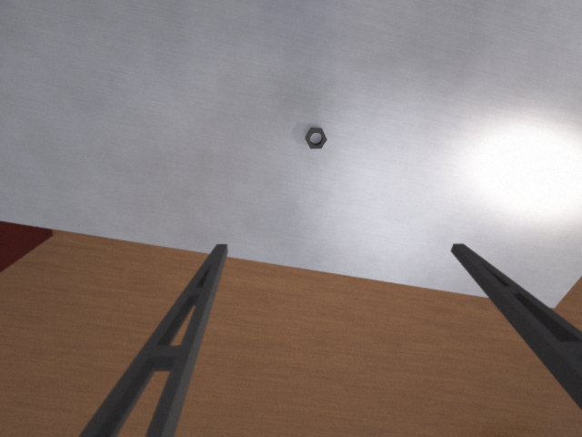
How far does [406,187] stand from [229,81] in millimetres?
218

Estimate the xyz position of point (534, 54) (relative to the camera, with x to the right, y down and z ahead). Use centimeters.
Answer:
(22.4, -15.1, 26.1)

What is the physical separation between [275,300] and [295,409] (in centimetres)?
95.4

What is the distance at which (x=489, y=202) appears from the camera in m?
0.331

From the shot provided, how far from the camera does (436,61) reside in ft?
0.863

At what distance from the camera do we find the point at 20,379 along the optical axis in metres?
1.694

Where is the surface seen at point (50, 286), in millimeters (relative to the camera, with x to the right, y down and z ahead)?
(-1160, 327, 1364)

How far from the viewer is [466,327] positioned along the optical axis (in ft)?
4.958

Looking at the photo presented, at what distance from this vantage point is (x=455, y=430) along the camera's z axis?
1988mm

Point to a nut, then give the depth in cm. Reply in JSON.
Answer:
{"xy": [318, 144], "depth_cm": 29.1}

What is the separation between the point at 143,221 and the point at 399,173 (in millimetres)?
304

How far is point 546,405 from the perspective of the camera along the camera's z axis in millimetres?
1855

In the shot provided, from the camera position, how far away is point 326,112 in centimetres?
28.3

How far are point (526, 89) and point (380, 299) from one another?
1275 mm

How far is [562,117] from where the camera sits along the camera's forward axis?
0.287 metres

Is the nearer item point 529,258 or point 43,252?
point 529,258

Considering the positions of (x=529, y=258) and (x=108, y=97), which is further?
(x=529, y=258)

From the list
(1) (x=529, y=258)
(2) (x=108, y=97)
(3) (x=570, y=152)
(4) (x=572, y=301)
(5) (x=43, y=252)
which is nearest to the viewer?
(2) (x=108, y=97)
